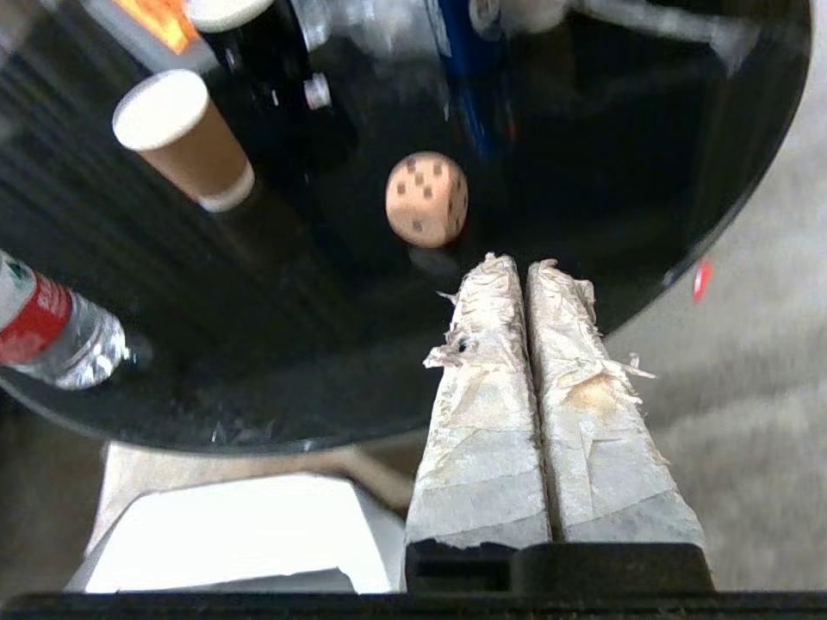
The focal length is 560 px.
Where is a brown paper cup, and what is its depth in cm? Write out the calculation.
Pixel: (170, 127)
Edges: (152, 165), (224, 123)
Span in pixels = √((224 − 152)² + (165 − 123)²) = 83 px
True span ≈ 6.8 cm
Depth = focal length × true span / span in pixels = 560 × 6.8 / 83 = 45.9 cm
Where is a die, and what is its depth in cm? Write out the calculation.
Pixel: (426, 182)
Edges: (426, 151), (426, 247)
Span in pixels = 247 − 151 = 96 px
True span ≈ 7.4 cm
Depth = focal length × true span / span in pixels = 560 × 7.4 / 96 = 43.2 cm
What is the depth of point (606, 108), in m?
0.49
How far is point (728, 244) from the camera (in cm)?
89.4
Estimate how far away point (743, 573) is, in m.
0.68
